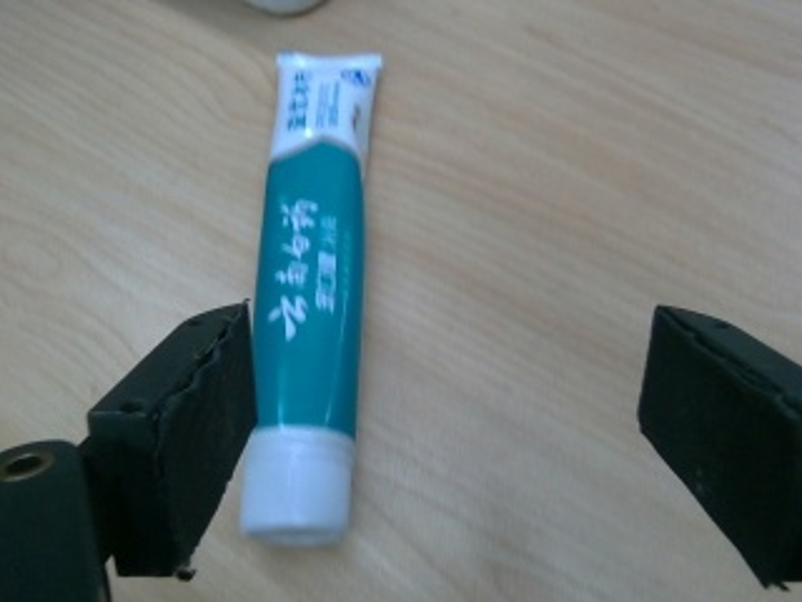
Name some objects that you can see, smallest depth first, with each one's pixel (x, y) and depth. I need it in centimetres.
white round object: [296, 490], 13.2 cm
teal toothpaste tube: [309, 289], 16.1 cm

